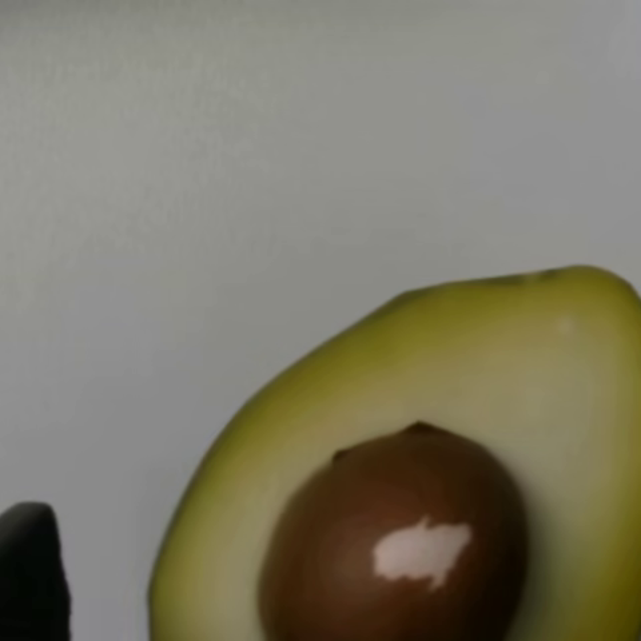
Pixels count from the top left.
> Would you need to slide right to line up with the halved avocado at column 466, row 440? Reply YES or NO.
YES
